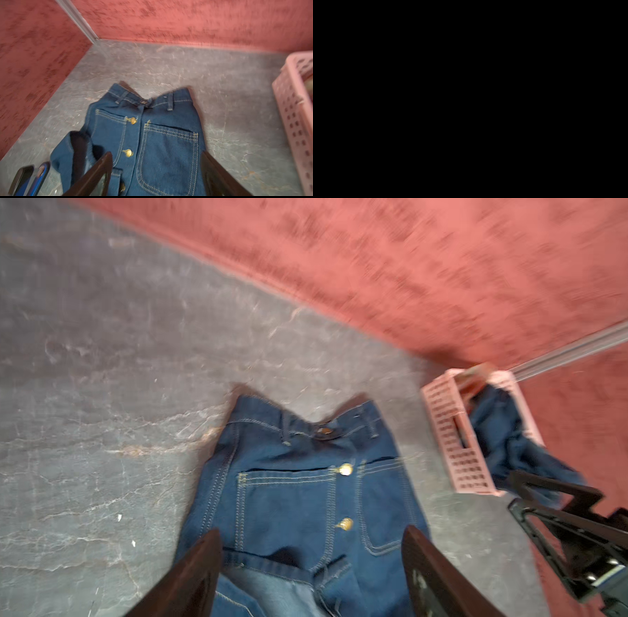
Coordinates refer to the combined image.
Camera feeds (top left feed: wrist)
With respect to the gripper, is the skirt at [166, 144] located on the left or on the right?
right
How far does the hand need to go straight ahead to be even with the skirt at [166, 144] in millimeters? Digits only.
121
